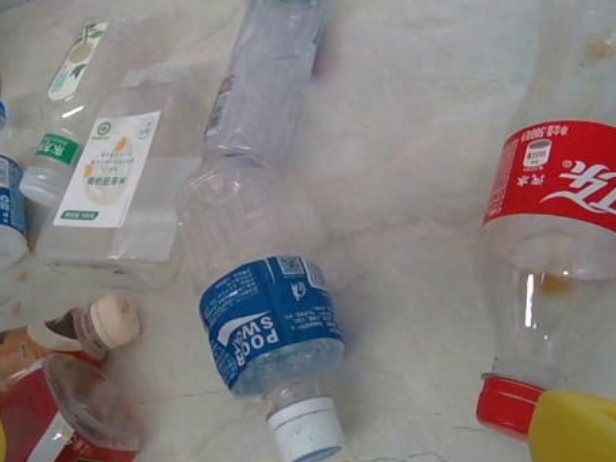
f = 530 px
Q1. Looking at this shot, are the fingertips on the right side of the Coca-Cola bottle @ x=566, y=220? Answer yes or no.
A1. No

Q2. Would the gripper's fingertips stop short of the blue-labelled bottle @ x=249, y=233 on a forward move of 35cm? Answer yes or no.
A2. No

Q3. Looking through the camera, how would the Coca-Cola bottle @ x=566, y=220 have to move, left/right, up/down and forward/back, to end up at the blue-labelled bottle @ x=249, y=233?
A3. Left by 12.4cm, then down by 0.6cm, then forward by 7.2cm

